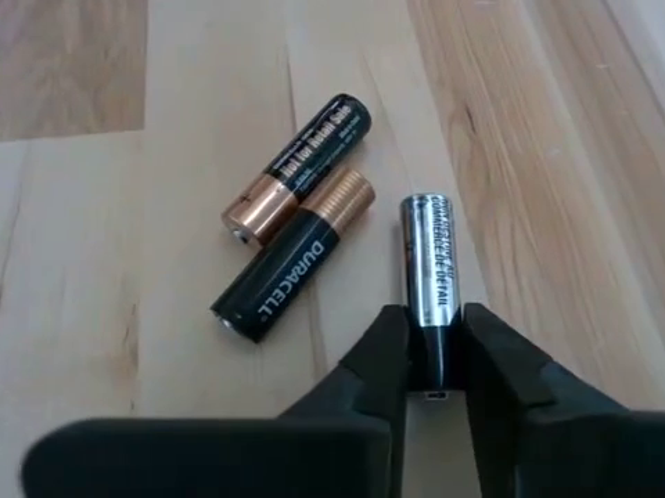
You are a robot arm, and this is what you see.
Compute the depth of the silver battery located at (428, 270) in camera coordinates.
10.1 cm

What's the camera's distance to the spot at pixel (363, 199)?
11.3 cm

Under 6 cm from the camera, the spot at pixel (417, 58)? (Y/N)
N

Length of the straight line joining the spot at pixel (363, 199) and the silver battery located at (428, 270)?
2.6 cm

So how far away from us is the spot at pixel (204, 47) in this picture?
14.1 cm

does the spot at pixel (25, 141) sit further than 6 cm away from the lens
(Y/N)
Y

